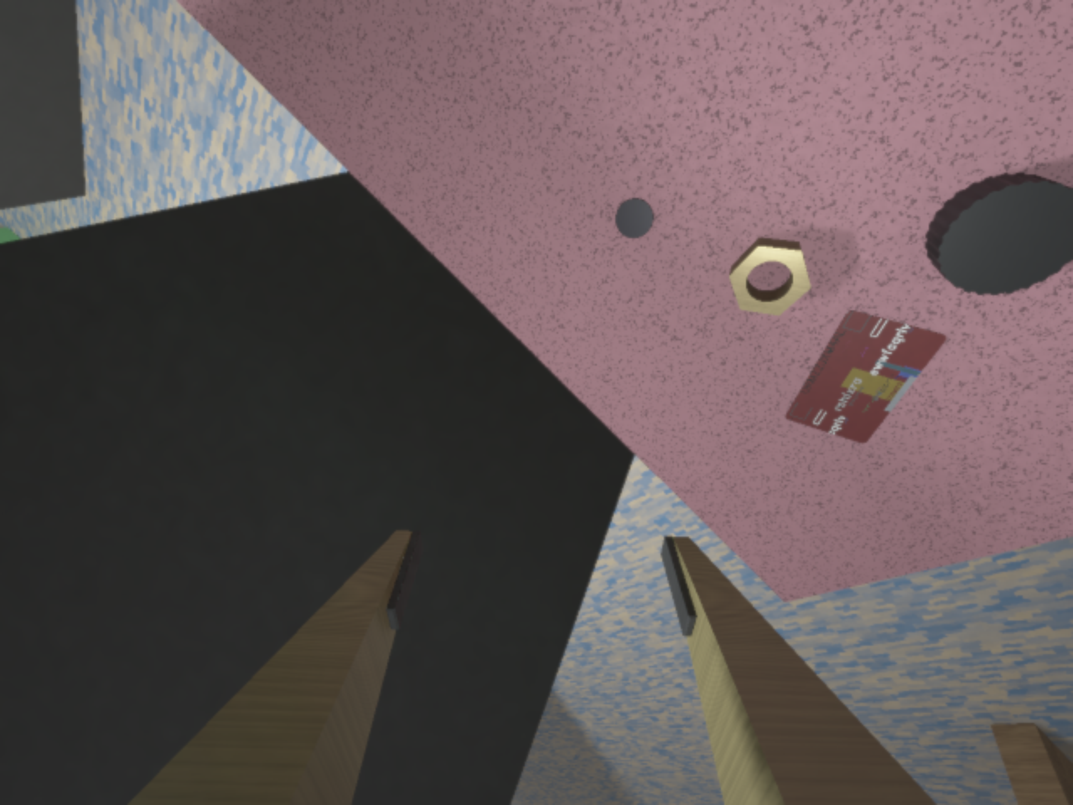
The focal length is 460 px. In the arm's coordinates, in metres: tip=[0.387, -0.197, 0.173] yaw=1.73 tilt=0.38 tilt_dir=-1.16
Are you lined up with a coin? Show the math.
Coin: pixel (634, 218)
Spot straight below the gripper: (666, 288)
Gap right in the picture ≈ -0.026 m
Gap up in the picture ≈ 0.044 m
Picture right, in the arm's axes = (cos(yaw), sin(yaw)) = (cos(1.73), sin(1.73)) = (-0.159, 0.987)
Picture up, in the arm's axes = (-sin(yaw), cos(yaw)) = (-0.987, -0.159)
Move = gap right * picture right + gap up * picture up = -0.026 * (-0.159, 0.987) + 0.044 * (-0.987, -0.159) = (-0.039, -0.033) m
Target = tip + move = (0.387, -0.197) + (-0.039, -0.033) = (0.348, -0.230) m
Distance to move = sqrt((-0.039)^2 + (-0.033)^2) = 0.051 m
Lined up (within 0.02 m)? 0.051 >= 0.02, so no
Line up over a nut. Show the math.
Nut: pixel (775, 296)
Spot straight below the gripper: (666, 288)
Gap right in the picture ≈ 0.066 m
Gap up in the picture ≈ 0.010 m
Picture right, in the arm's axes = (cos(yaw), sin(yaw)) = (cos(1.73), sin(1.73)) = (-0.159, 0.987)
Picture up, in the arm's axes = (-sin(yaw), cos(yaw)) = (-0.987, -0.159)
Move = gap right * picture right + gap up * picture up = 0.066 * (-0.159, 0.987) + 0.010 * (-0.987, -0.159) = (-0.020, 0.064) m
Target = tip + move = (0.387, -0.197) + (-0.020, 0.064) = (0.367, -0.133) m
Distance to move = sqrt((-0.020)^2 + 0.064^2) = 0.067 m
Lined up before moving (within 0.02 m)? 0.067 >= 0.02, so no
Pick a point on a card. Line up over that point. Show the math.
Card: pixel (862, 374)
Spot straight below the gripper: (666, 288)
Gap right in the picture ≈ 0.131 m
Gap up in the picture ≈ -0.038 m
Picture right, in the arm's axes = (cos(yaw), sin(yaw)) = (cos(1.73), sin(1.73)) = (-0.159, 0.987)
Picture up, in the arm's axes = (-sin(yaw), cos(yaw)) = (-0.987, -0.159)
Move = gap right * picture right + gap up * picture up = 0.131 * (-0.159, 0.987) + (-0.038) * (-0.987, -0.159) = (0.017, 0.135) m
Target = tip + move = (0.387, -0.197) + (0.017, 0.135) = (0.404, -0.062) m
Distance to move = sqrt(0.017^2 + 0.135^2) = 0.136 m
Lined up before moving (within 0.02 m)? 0.136 >= 0.02, so no
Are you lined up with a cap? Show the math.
Cap: pixel (1003, 233)
Spot straight below the gripper: (666, 288)
Gap right in the picture ≈ 0.150 m
Gap up in the picture ≈ 0.058 m
Picture right, in the arm's axes = (cos(yaw), sin(yaw)) = (cos(1.73), sin(1.73)) = (-0.159, 0.987)
Picture up, in the arm's axes = (-sin(yaw), cos(yaw)) = (-0.987, -0.159)
Move = gap right * picture right + gap up * picture up = 0.150 * (-0.159, 0.987) + 0.058 * (-0.987, -0.159) = (-0.081, 0.139) m
Target = tip + move = (0.387, -0.197) + (-0.081, 0.139) = (0.306, -0.058) m
Distance to move = sqrt((-0.081)^2 + 0.139^2) = 0.161 m
Lined up (within 0.02 m)? 0.161 >= 0.02, so no
